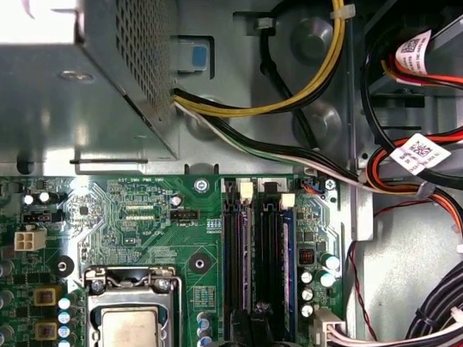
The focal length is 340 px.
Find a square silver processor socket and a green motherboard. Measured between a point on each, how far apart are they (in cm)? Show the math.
Square silver processor socket: pixel (129, 333), depth ≈ 18.1 cm
Green motherboard: pixel (152, 222), depth ≈ 18.9 cm
Difference in the image plane ≈ 6.0 cm
Depth difference = 18.9 - 18.1 = 0.8 cm
Straight-line distance = sqrt(difference in the image plane^2 + depth difference^2) = sqrt(6.0^2 + 0.8^2) = 6.1 cm
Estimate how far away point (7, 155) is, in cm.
16.7
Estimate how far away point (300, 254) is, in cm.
18.5
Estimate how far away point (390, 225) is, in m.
0.211
